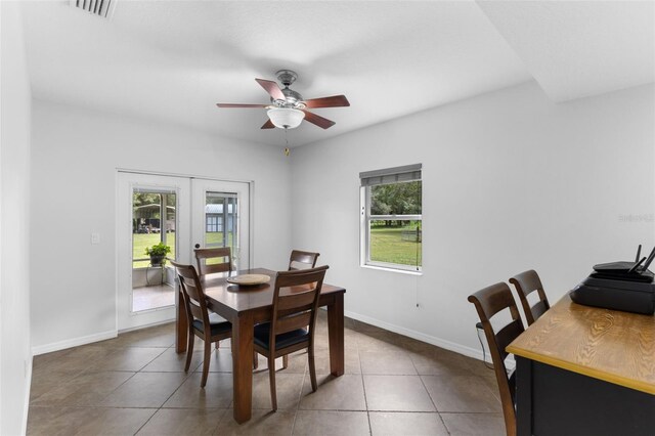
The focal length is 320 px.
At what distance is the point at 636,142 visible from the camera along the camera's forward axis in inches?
86.6

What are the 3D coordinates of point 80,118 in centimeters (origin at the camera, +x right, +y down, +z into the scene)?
(-261, -105, 333)

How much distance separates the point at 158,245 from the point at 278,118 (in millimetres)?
2523

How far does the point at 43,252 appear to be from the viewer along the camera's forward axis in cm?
312

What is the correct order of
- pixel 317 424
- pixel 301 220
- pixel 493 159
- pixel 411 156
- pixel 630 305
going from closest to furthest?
1. pixel 630 305
2. pixel 317 424
3. pixel 493 159
4. pixel 411 156
5. pixel 301 220

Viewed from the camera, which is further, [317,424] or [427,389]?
[427,389]

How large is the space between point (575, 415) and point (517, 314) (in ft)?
1.82

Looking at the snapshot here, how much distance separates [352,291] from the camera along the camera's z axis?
4.16 m

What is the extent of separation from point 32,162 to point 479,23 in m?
4.00

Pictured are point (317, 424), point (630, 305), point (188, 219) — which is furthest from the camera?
point (188, 219)

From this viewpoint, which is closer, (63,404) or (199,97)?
(63,404)

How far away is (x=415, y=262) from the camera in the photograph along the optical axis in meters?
3.63

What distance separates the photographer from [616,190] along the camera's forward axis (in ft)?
7.44

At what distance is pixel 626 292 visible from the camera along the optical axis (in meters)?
1.51

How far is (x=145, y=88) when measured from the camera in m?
2.83

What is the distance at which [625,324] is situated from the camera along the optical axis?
1.34 meters

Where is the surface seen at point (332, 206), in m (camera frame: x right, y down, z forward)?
(0.06, -0.16, 4.42)

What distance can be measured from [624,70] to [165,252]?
15.0 feet

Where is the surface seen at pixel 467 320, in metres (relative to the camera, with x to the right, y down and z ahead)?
(1.35, 0.99, 3.04)

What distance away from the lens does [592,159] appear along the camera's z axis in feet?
7.77

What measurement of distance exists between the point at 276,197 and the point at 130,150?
2033 millimetres

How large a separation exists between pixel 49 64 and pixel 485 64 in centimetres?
331
